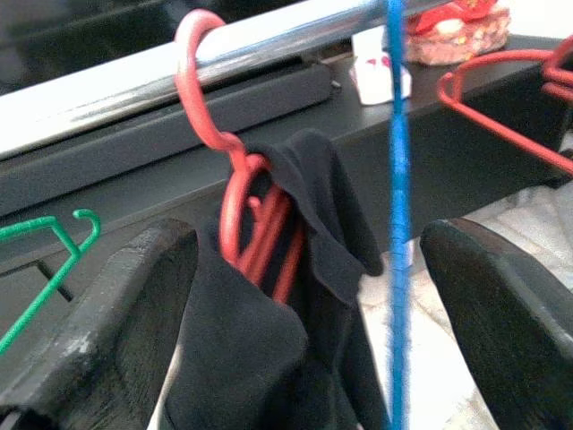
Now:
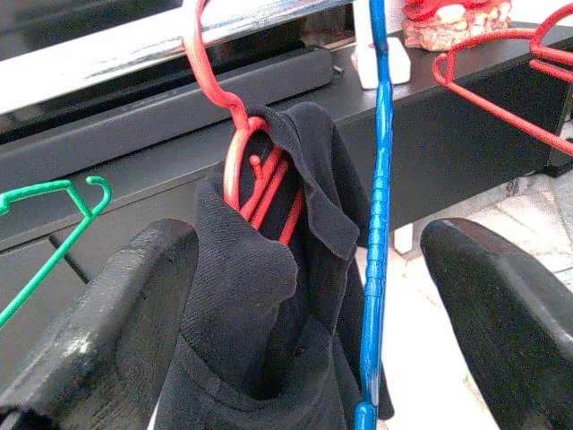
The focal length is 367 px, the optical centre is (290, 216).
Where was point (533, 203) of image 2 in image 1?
[533, 215]
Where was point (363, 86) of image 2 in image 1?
[363, 102]
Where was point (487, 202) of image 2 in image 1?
[488, 214]
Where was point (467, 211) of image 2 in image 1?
hidden
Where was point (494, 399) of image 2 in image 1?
on the gripper
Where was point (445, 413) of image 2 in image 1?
out of view
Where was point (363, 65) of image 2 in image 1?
[362, 80]
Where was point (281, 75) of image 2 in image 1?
[278, 92]
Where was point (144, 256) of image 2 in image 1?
on the gripper
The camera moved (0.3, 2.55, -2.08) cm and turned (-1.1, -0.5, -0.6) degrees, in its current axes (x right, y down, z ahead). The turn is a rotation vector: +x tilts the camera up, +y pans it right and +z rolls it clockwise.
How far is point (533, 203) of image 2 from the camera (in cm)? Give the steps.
In image 1: (533, 215)
Lens distortion: small
With the camera's turn undone = (533, 215) rotated by (1.1, 0.5, 0.6) degrees = (538, 211)
Parallax in y = 211 − 203 = 8 px, too small to triangulate
Depth ≈ 114.6 cm
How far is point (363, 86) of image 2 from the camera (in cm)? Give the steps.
In image 1: (363, 102)
Lens distortion: small
With the camera's turn undone = (363, 102) rotated by (1.1, 0.5, 0.6) degrees = (368, 95)
Parallax in y = 95 − 86 = 9 px, too small to triangulate
Depth ≈ 75.4 cm
